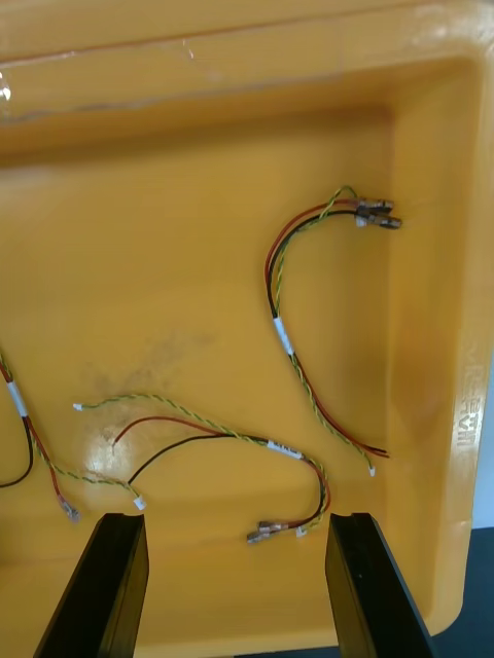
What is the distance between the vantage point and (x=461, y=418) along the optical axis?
0.577 ft

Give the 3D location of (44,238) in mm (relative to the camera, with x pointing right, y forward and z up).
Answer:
(-99, 206, 46)

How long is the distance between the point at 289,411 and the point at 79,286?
14.1cm

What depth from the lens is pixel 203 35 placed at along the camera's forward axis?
0.398 ft

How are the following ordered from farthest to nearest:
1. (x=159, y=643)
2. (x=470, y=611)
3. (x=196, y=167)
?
(x=470, y=611) > (x=159, y=643) > (x=196, y=167)

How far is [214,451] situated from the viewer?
258mm

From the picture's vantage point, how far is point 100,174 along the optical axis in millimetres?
195

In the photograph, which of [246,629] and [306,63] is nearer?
[306,63]

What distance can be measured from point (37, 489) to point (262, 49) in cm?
27.9

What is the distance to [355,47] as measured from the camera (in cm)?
12.3

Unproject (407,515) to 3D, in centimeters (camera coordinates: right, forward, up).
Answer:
(10.2, 24.4, -11.4)

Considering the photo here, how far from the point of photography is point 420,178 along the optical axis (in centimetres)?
17.5

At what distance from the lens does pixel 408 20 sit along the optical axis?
0.121 metres

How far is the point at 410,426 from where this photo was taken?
0.221 meters

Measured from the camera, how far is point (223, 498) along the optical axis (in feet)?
0.896

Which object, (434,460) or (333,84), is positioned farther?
(434,460)

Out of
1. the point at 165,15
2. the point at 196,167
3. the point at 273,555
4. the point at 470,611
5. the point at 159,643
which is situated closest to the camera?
the point at 165,15

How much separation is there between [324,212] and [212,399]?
12.4cm

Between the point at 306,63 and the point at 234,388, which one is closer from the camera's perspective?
the point at 306,63

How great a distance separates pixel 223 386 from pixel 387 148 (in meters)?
0.152

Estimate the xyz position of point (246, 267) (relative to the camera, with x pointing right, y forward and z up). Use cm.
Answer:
(0.4, 21.5, 3.2)

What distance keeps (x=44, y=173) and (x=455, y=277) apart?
0.190 m

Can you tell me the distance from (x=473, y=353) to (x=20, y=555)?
32.2 cm
